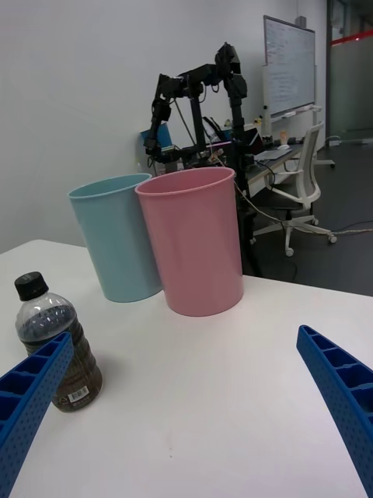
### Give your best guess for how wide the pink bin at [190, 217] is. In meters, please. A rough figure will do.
0.14 m.

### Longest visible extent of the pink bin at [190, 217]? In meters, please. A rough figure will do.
0.27 m.

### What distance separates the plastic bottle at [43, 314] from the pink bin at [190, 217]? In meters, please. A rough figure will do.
0.23 m.

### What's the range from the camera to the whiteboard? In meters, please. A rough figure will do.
3.41 m.

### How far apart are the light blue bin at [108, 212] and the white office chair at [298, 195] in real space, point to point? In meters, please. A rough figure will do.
2.05 m.

